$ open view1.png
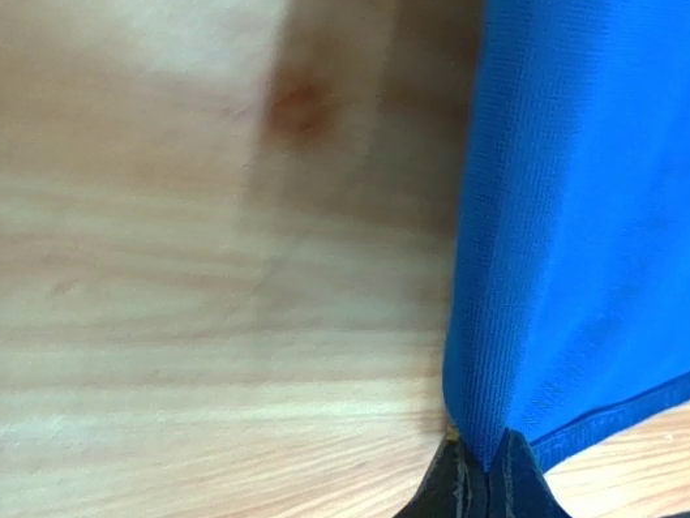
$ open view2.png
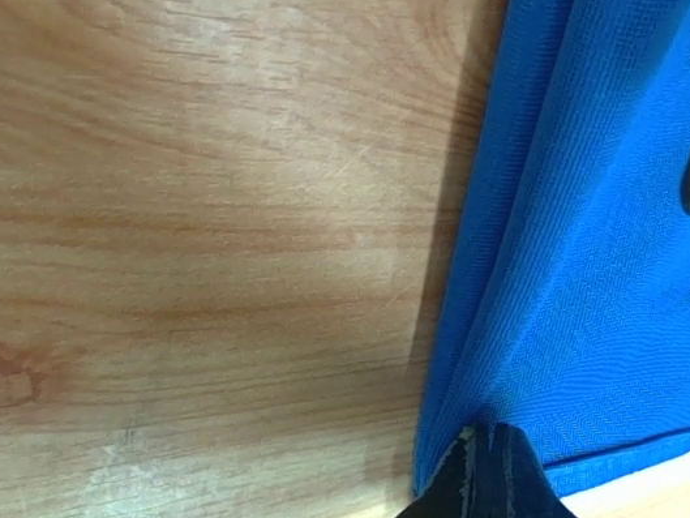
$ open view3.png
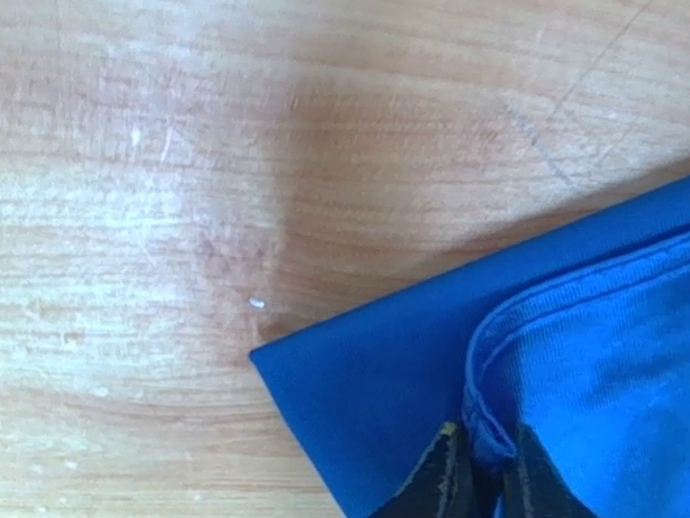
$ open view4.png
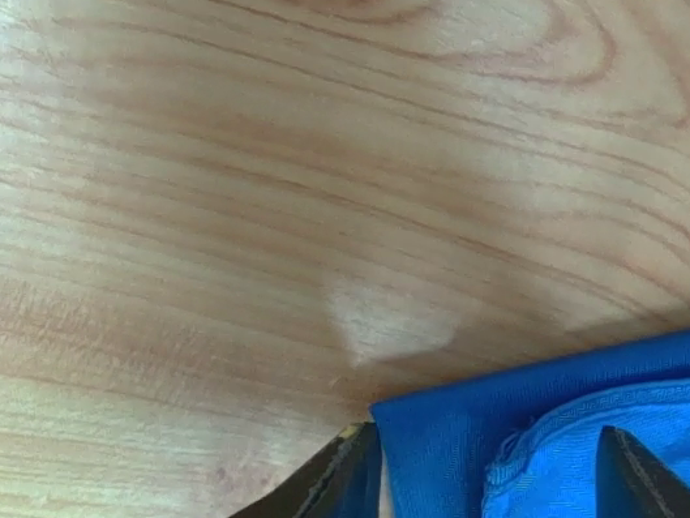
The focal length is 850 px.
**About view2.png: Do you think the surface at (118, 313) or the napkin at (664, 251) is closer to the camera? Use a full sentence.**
Between the napkin at (664, 251) and the surface at (118, 313), the nearer to the camera turns out to be the surface at (118, 313).

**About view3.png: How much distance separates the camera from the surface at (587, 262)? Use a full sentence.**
Relative to the camera, the surface at (587, 262) sits at a depth of 14.2 centimetres.

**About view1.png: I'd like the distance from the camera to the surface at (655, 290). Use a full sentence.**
Looking through the camera, the surface at (655, 290) is about 19.9 centimetres away.

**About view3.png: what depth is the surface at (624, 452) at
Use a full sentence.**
From the lens, the surface at (624, 452) is about 15.3 centimetres away.

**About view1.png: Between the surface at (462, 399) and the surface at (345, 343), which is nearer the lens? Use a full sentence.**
Checking the surface at (345, 343) against the surface at (462, 399), the one with less depth is the surface at (462, 399).

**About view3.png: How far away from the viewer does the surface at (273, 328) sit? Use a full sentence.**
Seen from the camera, the surface at (273, 328) lies at a depth of 14.8 centimetres.

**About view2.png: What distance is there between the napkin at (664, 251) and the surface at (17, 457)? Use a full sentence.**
The distance separating the napkin at (664, 251) and the surface at (17, 457) is roughly 10.6 centimetres.

